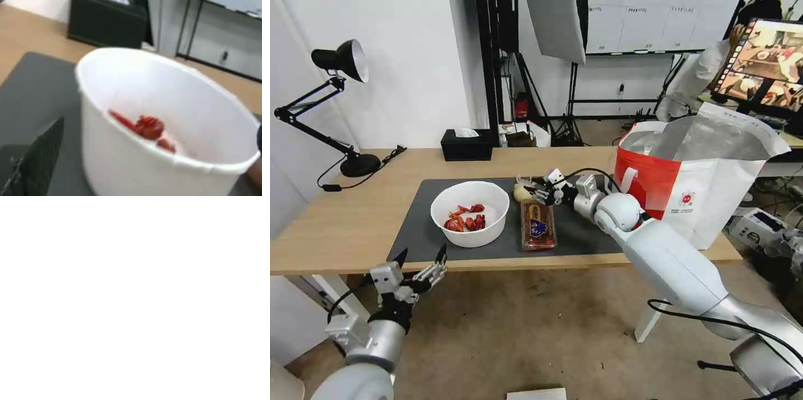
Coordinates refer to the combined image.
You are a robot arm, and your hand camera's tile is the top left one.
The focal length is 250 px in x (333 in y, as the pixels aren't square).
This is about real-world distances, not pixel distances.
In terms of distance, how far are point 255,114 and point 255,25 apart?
9.007 ft

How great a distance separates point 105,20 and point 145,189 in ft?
1.592

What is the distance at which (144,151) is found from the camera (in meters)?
0.208

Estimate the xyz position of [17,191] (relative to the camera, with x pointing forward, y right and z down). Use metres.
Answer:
(0.084, -0.038, 0.024)

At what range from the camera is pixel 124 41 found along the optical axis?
677mm

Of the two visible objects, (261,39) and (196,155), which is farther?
(261,39)

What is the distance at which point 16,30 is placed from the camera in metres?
0.615

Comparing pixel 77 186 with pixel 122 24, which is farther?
pixel 122 24

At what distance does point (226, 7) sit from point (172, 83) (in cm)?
266.1

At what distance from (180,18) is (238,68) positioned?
92.9 cm

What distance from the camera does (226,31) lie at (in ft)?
9.826

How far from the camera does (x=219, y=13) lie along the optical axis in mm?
2926

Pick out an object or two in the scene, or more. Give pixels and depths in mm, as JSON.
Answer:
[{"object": "bowl", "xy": [151, 188], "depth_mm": 224}]

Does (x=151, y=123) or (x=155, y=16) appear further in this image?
(x=155, y=16)

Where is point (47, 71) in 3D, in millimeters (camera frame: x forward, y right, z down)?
(489, -157, -37)

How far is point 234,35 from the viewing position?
301.8cm

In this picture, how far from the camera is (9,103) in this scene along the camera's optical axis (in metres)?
0.378

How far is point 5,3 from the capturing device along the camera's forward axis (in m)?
0.749
